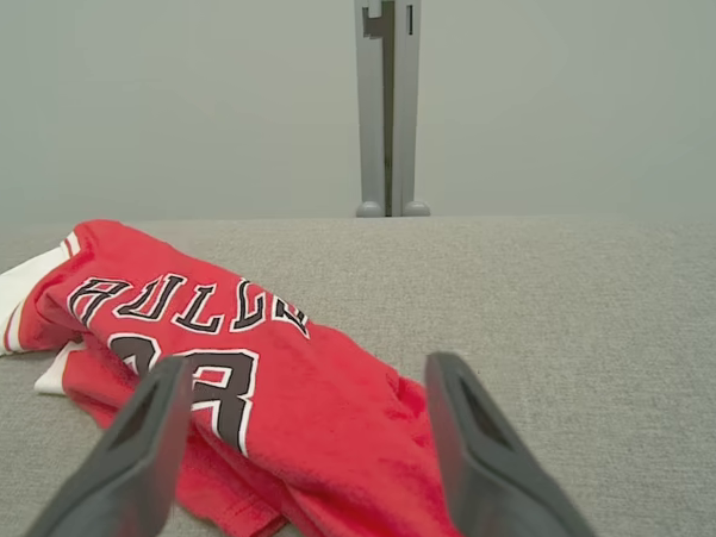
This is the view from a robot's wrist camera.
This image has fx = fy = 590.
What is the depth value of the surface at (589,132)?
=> 33.3 inches.
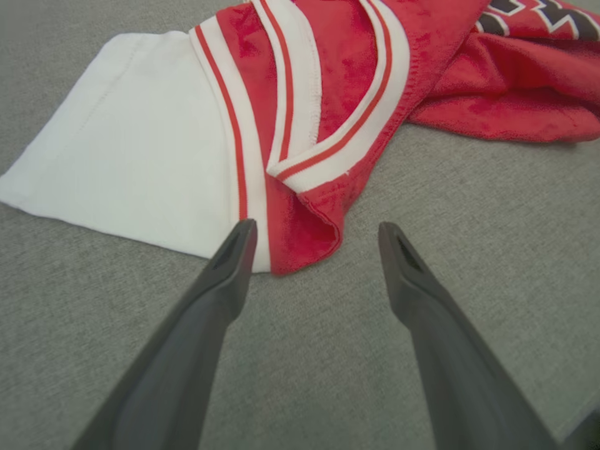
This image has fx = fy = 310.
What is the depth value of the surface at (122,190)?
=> 5.8 inches.
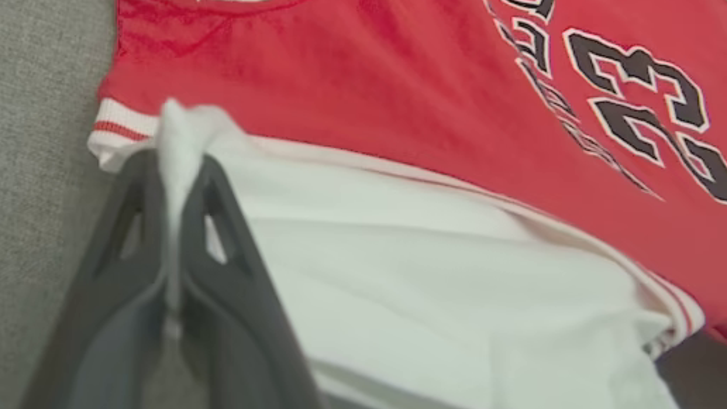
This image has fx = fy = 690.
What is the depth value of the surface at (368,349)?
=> 5.1 inches.
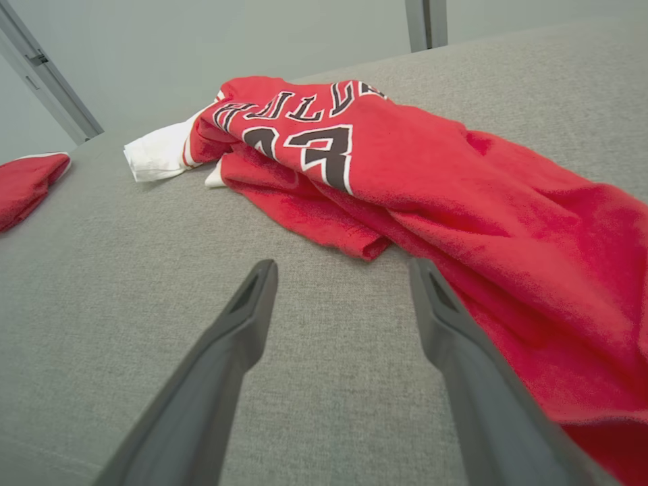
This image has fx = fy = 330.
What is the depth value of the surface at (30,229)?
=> 14.1 inches.
